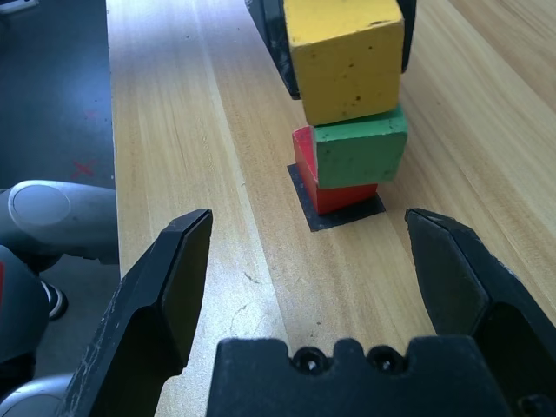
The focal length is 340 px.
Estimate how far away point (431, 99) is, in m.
0.244
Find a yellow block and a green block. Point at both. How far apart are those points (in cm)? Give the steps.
Yellow block: at (346, 43), depth ≈ 11.2 cm
Green block: at (358, 151), depth ≈ 14.6 cm
Gap in the image plane ≈ 3.3 cm
Depth gap = 14.6 - 11.2 = 3.4 cm
Distance = √(gap in the image plane² + depth gap²) = √(3.3² + 3.4²) = 4.7 cm
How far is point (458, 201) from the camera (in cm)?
20.5
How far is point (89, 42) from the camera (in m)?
1.748
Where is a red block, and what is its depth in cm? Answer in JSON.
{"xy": [328, 200], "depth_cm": 19.7}
